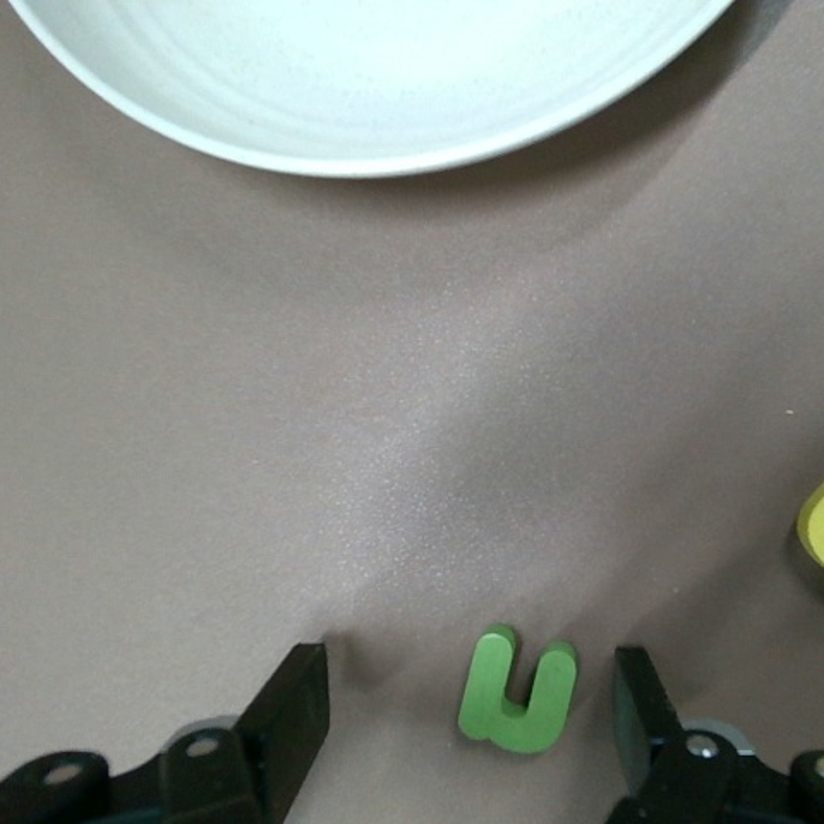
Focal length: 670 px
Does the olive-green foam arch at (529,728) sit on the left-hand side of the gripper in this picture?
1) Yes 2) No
2
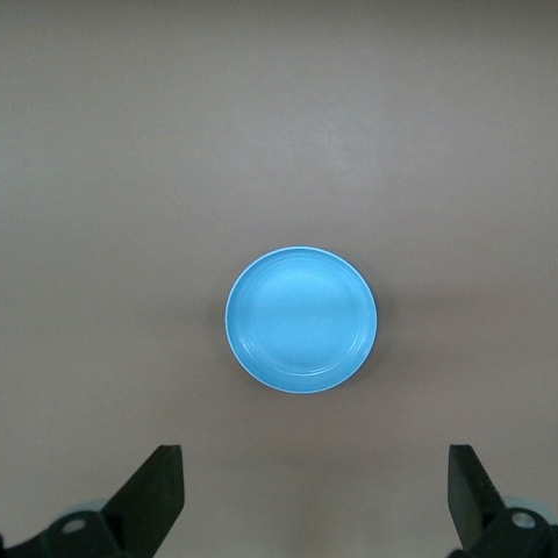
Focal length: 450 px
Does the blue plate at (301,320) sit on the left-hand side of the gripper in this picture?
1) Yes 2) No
1
